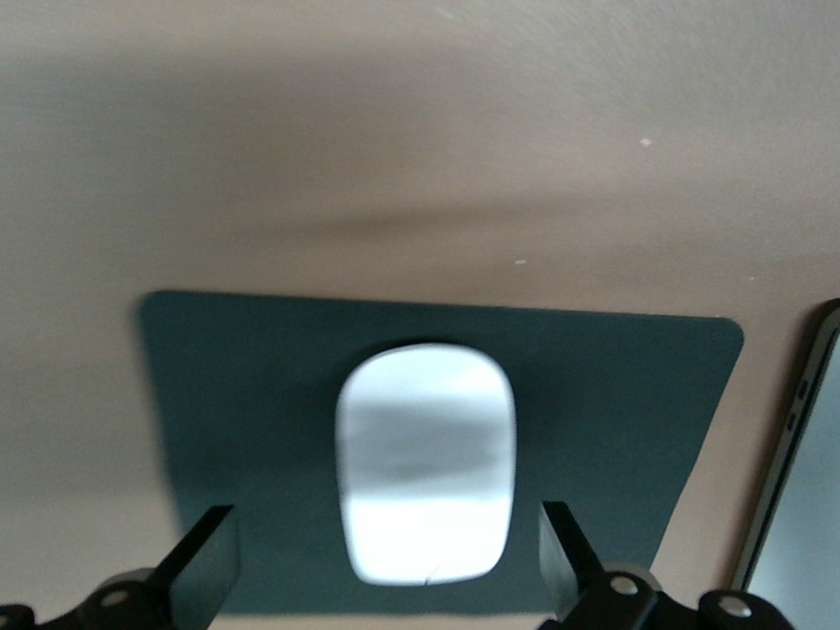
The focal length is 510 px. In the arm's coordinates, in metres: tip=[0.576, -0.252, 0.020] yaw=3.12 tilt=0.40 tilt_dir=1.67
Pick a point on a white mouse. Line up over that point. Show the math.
White mouse: at (423, 460)
Going straight down, the gripper lands at: (391, 478)
Offset right in the image: about 0.012 m
Offset up in the image: about 0.007 m
Image right, in the arm's axes = (cos(yaw), sin(yaw)) = (cos(3.12), sin(3.12)) = (-1.000, 0.022)
Image up, in the arm's axes = (-sin(yaw), cos(yaw)) = (-0.022, -1.000)
Move = offset right * image right + offset up * image up = 0.012 * (-1.000, 0.022) + 0.007 * (-0.022, -1.000) = (-0.012, -0.007) m
New position = tip + move = (0.576, -0.252) + (-0.012, -0.007) = (0.564, -0.259) m
Distance to move = sqrt((-0.012)^2 + (-0.007)^2) = 0.014 m
Lined up before moving (within 0.02 m)? 0.014 < 0.02, so yes
